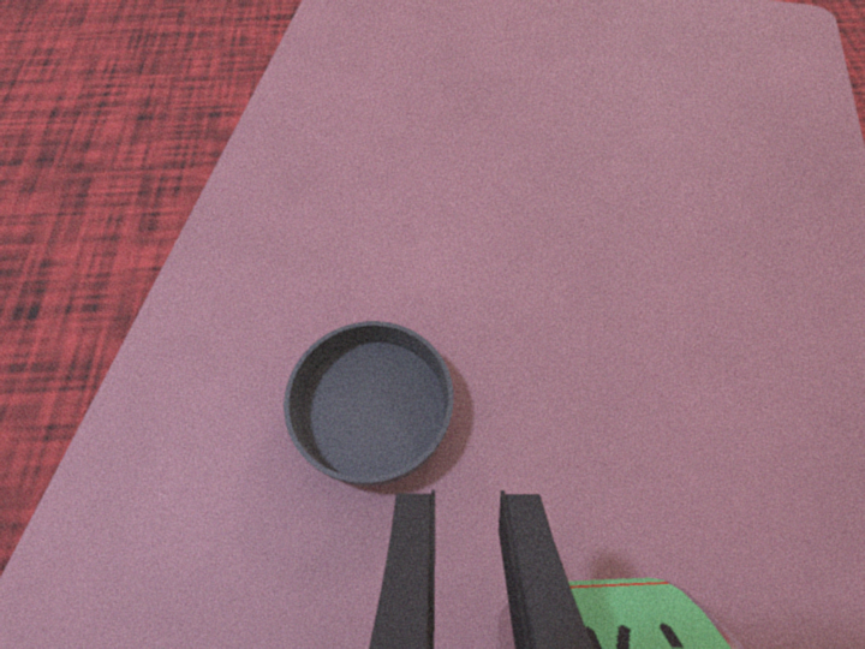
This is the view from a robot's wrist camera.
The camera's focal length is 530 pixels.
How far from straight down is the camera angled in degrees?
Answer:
27
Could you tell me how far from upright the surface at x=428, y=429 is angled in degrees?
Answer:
90
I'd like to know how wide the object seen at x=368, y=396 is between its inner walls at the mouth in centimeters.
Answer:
5
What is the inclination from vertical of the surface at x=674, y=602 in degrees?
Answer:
25
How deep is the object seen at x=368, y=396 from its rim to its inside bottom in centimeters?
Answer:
1
